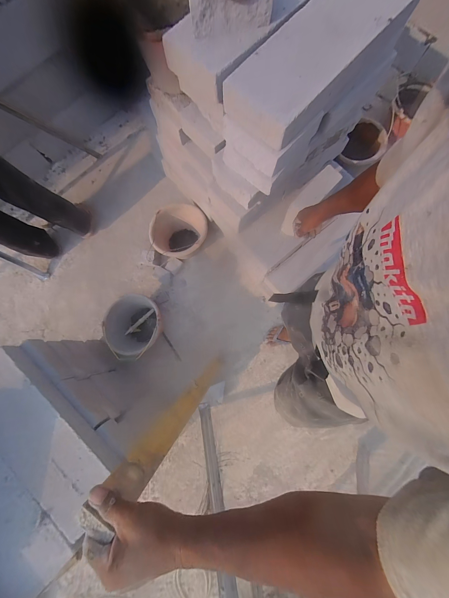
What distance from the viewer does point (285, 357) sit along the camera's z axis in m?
1.26

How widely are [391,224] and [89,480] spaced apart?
936 mm

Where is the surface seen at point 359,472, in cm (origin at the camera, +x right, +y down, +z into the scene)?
(65.6, 84.7, 116.8)

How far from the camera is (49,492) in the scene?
0.70 meters

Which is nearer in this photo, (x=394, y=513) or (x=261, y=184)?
(x=394, y=513)

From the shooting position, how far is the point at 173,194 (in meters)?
1.42

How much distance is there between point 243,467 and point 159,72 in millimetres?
1641

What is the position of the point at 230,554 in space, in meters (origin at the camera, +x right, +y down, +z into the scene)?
(0.007, 0.265, 0.248)

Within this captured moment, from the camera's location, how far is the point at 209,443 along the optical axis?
1.06 m

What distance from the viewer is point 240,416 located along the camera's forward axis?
1208mm

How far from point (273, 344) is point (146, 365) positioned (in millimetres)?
662

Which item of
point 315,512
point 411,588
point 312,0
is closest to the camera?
point 411,588

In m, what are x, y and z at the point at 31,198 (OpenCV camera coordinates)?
(-0.878, -0.455, 1.090)

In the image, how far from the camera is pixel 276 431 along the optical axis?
1.20m

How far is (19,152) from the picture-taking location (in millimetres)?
1457

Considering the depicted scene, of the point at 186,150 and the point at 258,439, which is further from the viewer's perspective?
the point at 258,439

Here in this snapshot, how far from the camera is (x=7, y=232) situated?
1.09m

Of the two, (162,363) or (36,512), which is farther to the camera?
(162,363)

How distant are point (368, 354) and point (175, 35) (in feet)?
2.89

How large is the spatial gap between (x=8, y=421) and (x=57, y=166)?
5.232 ft

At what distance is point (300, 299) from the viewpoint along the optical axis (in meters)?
0.62

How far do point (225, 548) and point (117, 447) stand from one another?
0.68 m

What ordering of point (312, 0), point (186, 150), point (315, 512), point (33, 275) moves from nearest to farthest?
point (315, 512) < point (312, 0) < point (186, 150) < point (33, 275)
